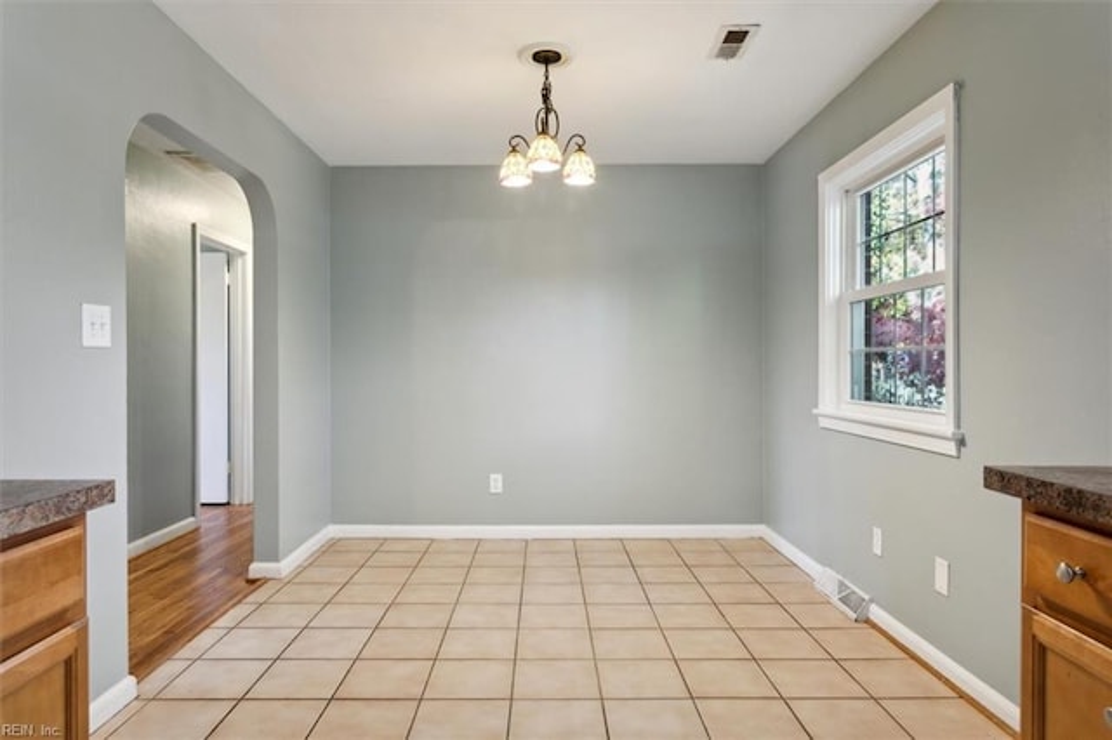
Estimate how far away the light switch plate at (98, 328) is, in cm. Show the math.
Opposite edges: (96, 304), (96, 348)
Physical span ≈ 13.9 cm
Apparent span = 348 − 304 = 44 px
Focal length ≈ 610 px
Distance from the camera = focal length × physical span ÷ apparent span = 610 × 13.9 ÷ 44 = 192.7 cm
